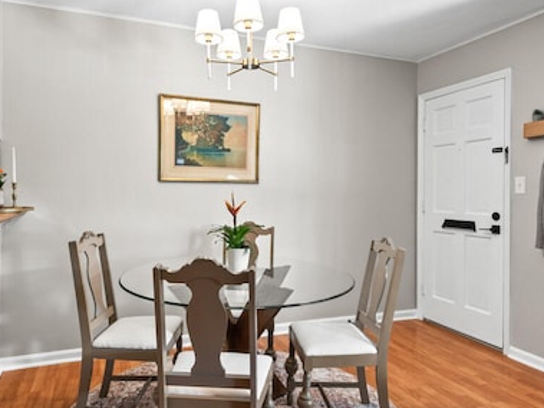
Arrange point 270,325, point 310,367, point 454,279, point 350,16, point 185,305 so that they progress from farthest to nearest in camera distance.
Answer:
point 454,279, point 350,16, point 270,325, point 310,367, point 185,305

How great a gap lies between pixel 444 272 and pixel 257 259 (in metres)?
1.92

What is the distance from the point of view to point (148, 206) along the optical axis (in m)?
3.52

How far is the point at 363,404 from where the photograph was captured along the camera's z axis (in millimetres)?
2680

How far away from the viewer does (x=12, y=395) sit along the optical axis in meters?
2.72

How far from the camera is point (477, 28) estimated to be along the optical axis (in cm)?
366

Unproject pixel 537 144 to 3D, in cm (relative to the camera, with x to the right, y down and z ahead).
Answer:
(187, -42, 334)

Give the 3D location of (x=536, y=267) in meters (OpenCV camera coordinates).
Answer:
(1.87, 0.45, 3.39)

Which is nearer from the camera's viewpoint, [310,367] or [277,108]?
[310,367]

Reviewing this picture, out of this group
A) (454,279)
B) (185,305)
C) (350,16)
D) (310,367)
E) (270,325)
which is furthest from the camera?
(454,279)

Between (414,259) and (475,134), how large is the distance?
1.31m

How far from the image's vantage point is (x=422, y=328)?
4241mm

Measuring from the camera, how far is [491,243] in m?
3.74

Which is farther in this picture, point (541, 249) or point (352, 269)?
point (352, 269)

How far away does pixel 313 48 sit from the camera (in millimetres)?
4059

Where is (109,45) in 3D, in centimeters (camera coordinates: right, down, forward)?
(-119, -117, 335)

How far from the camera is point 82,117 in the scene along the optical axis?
3.29m

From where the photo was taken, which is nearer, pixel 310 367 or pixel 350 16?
pixel 310 367

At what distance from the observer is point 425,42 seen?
3.98 m

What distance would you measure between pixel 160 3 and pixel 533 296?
3.34m

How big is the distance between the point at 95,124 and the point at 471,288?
3257 millimetres

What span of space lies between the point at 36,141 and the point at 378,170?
2.89 metres

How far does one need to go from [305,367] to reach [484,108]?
2693 mm
